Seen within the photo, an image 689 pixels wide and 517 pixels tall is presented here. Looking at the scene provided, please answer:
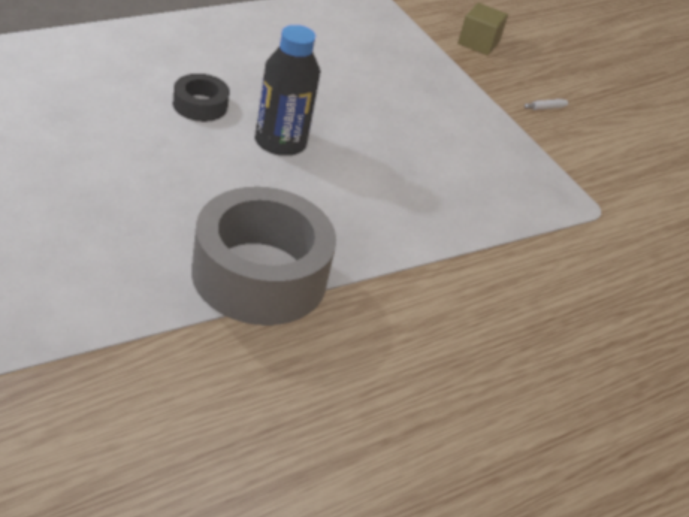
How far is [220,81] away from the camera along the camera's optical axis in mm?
1026

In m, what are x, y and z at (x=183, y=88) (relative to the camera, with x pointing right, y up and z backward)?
(-0.151, 0.159, -1.006)

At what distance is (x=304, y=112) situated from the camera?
3.155 feet

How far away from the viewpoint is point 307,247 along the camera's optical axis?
0.86m

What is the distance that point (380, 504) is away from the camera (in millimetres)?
727

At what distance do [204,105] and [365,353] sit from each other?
307 millimetres

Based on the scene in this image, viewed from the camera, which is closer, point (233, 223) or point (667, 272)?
point (233, 223)

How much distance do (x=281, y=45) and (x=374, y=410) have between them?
33.5 cm

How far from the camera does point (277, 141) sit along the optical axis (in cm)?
97.7

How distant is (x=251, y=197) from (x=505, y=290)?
0.23 meters

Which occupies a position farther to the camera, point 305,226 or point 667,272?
point 667,272

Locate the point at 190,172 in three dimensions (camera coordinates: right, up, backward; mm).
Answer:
(-136, 76, -948)

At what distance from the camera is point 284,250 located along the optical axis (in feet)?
2.92

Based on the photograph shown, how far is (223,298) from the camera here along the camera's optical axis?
2.677ft

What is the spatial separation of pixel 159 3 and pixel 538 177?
1874 mm

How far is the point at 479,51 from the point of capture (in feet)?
3.88
